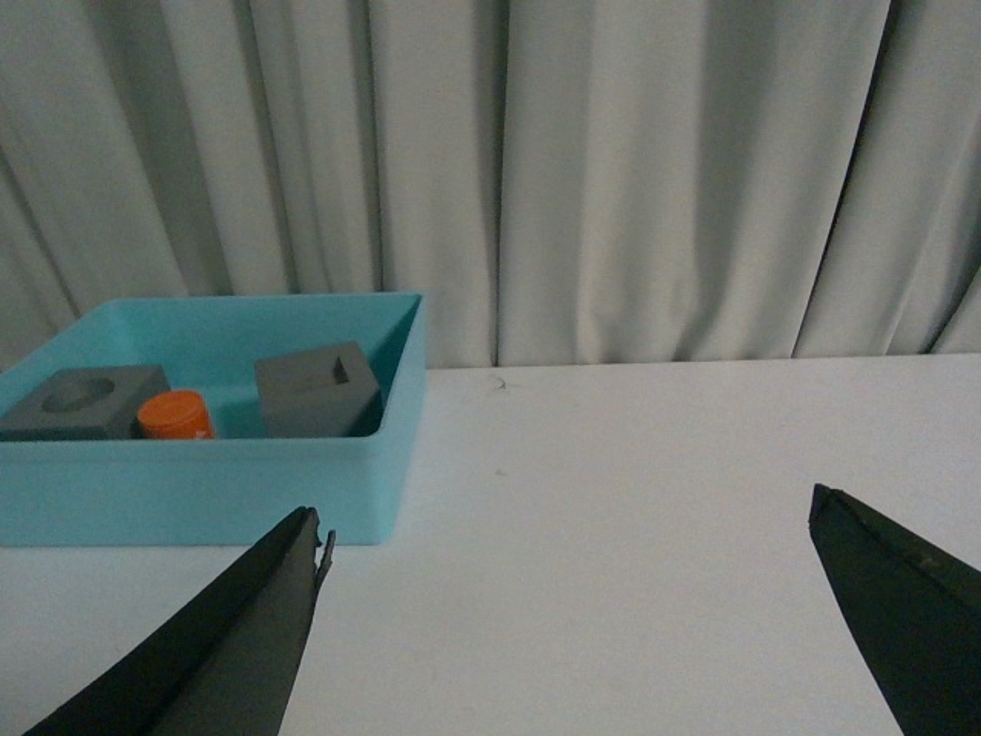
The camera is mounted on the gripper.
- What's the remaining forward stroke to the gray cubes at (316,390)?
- 0.326 m
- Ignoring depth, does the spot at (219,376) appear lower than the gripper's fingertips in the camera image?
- no
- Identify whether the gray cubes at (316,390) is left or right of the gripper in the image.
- left
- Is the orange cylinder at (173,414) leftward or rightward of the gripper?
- left
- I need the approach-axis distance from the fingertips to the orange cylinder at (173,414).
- 0.299 m
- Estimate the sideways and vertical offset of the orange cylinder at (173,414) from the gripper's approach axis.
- left by 0.245 m, down by 0.182 m
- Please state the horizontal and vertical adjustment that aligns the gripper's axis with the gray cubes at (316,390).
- left by 0.144 m, down by 0.176 m
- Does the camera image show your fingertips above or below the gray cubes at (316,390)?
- below
